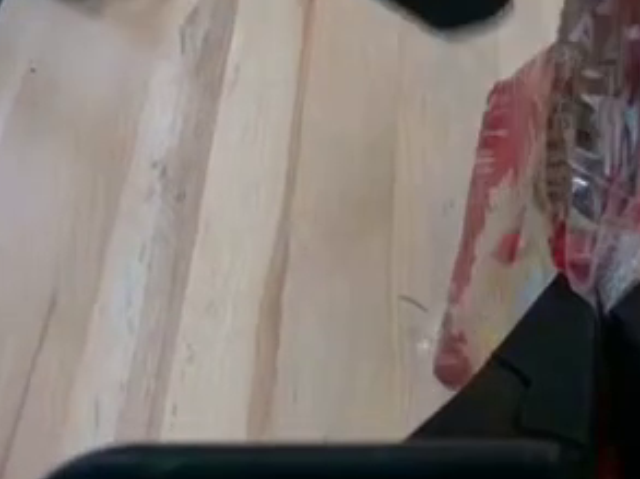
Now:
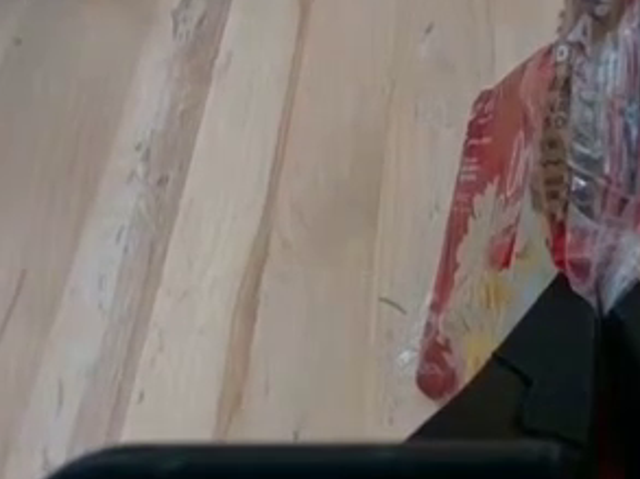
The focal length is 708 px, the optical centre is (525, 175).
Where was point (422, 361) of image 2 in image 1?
[440, 353]
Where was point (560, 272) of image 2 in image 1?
on the gripper
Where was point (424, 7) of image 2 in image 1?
hidden
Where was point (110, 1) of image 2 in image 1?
[119, 22]
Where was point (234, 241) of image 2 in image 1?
[254, 250]
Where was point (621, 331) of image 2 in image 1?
on the gripper
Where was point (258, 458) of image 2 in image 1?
on the gripper
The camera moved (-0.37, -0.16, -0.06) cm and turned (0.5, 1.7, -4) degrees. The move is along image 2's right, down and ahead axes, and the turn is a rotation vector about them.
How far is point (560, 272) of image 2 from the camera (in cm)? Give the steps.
In image 1: it moves with the camera, so can't triangulate
Estimated depth ≈ 9.4 cm
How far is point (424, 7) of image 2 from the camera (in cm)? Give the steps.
In image 1: hidden, so can't triangulate
Estimated depth ≈ 32.9 cm
